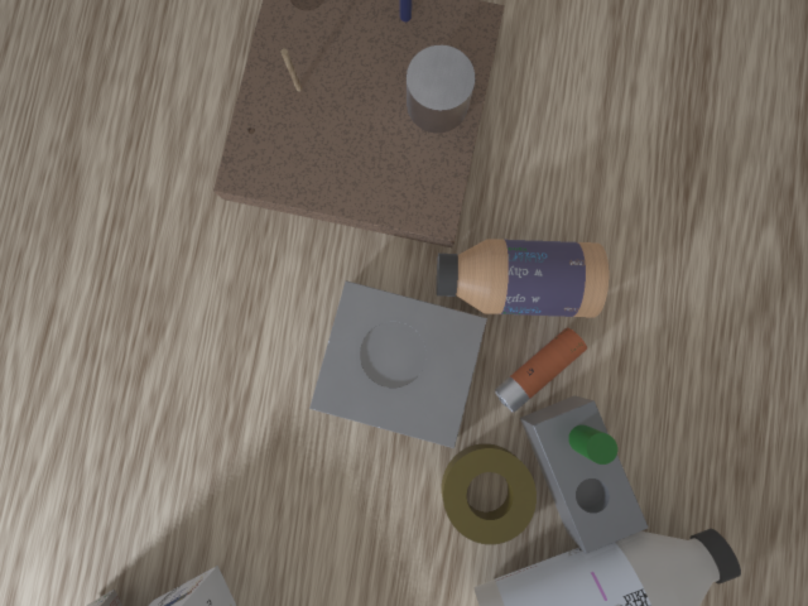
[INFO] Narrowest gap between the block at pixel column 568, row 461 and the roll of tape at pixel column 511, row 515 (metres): 0.01
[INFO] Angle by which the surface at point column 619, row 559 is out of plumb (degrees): 31
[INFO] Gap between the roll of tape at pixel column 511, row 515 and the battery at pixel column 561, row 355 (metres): 0.03
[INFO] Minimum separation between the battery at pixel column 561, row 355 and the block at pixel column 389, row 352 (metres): 0.02
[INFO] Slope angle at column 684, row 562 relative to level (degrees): 44
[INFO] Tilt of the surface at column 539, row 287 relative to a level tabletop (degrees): 22
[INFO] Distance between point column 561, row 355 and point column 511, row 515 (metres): 0.11
